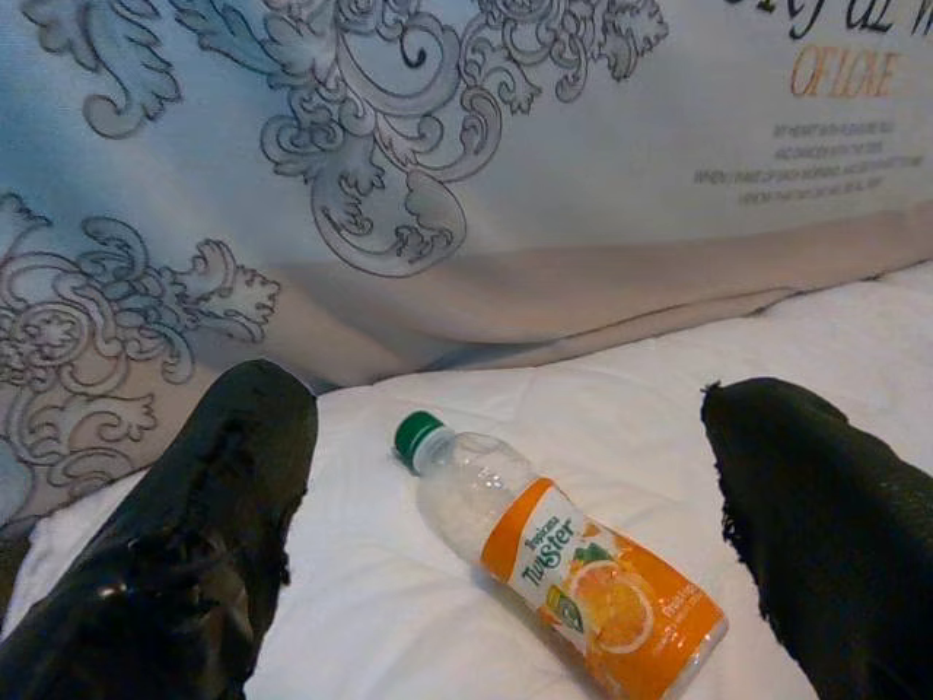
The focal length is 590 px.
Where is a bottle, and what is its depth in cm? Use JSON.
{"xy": [643, 627], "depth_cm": 24.6}
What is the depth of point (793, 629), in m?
0.078
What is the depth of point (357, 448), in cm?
34.6
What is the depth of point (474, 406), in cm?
39.4
